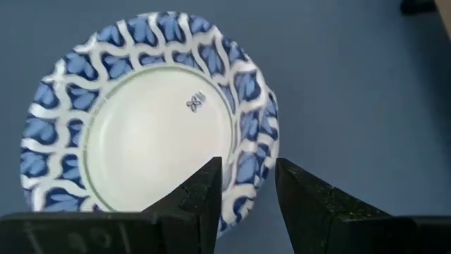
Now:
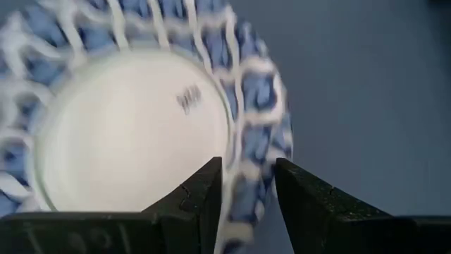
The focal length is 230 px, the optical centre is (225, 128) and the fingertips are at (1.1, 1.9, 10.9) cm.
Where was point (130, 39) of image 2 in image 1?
[143, 65]
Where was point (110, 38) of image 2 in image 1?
[129, 66]
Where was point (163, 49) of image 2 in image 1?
[170, 67]
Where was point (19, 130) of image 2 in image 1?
[72, 148]
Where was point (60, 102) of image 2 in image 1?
[98, 121]
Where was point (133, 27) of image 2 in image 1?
[145, 54]
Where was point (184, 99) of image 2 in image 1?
[192, 103]
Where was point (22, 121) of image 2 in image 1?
[74, 141]
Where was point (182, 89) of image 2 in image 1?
[189, 96]
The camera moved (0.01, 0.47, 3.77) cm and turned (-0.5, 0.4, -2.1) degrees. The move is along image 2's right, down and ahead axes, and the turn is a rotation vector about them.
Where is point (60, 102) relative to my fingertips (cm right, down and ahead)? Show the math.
Same point in image 1: (98, 121)
Lens distortion: small
With the camera's turn undone = (98, 121) rotated by (0.5, -0.4, 2.1) degrees = (96, 114)
Parallax in x = 96 - 60 = 36 px
Pixels from centre = 96 - 225 = -129 px
Depth = (focal length * move right - pixels from centre * move ahead) / parallax = (230 * 0.01 - (-129) * 3.77) / 36 = (2.3 - (-486.33)) / 36 = 488.63 / 36 = 13.6 cm
Right of the camera = (x - centre x) * depth / focal length = (60 - 225) * 13.6 / 230 = -9.8 cm
Down from the camera = (y - centre y) * depth / focal length = (102 - 128) * 13.6 / 230 = -1.5 cm
Offset = (right, down, depth) - fingertips = (-9.8, -1.5, 13.6) - (1.1, 1.9, 10.9) = (-10.9, -3.4, 2.7) cm
Would closing now pinch that exact spot? no
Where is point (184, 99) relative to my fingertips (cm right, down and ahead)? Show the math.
Same point in image 1: (192, 103)
Lens distortion: small
With the camera's turn undone = (192, 103) rotated by (0.5, -0.4, 2.1) degrees = (191, 100)
Parallax in x = 191 - 184 = 7 px, too small to triangulate
Estimated depth ~ 14.2 cm
Right of the camera = (x - centre x) * depth / focal length = (184 - 225) * 14.2 / 230 = -2.5 cm
Down from the camera = (y - centre y) * depth / focal length = (99 - 128) * 14.2 / 230 = -1.8 cm
Offset = (right, down, depth) - fingertips = (-2.5, -1.8, 14.2) - (1.1, 1.9, 10.9) = (-3.6, -3.7, 3.3) cm
Would closing now pinch that exact spot? no
